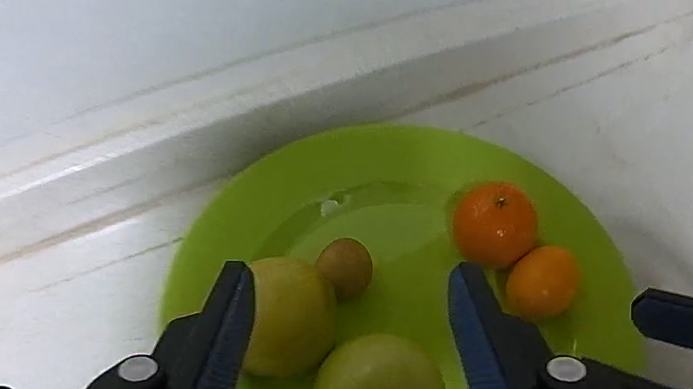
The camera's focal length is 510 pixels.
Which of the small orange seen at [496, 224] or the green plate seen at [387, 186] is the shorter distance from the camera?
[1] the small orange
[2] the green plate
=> [1]
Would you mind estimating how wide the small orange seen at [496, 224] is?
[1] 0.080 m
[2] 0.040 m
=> [2]
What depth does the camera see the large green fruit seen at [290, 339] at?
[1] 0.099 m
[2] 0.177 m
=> [2]
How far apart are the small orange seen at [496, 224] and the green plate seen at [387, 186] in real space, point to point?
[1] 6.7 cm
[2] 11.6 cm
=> [1]
